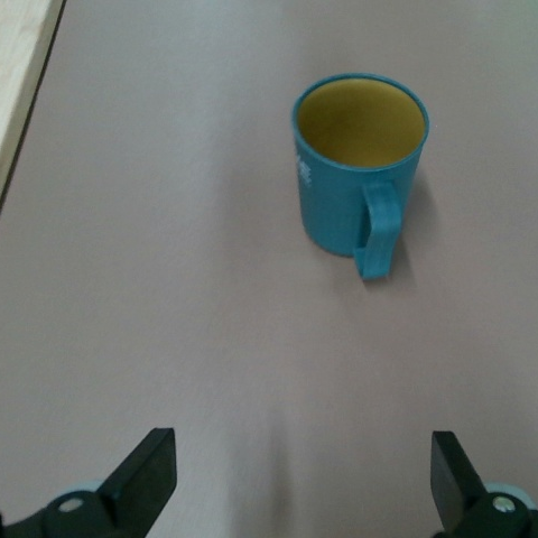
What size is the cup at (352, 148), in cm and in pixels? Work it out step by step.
True span ≈ 11.7 cm
Opposite edges: (324, 249), (373, 76)
Span in the image = √((373 − 324)² + (249 − 76)²) = 180 px
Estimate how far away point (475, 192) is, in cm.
35.0
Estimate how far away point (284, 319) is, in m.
0.29
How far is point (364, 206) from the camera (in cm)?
25.9
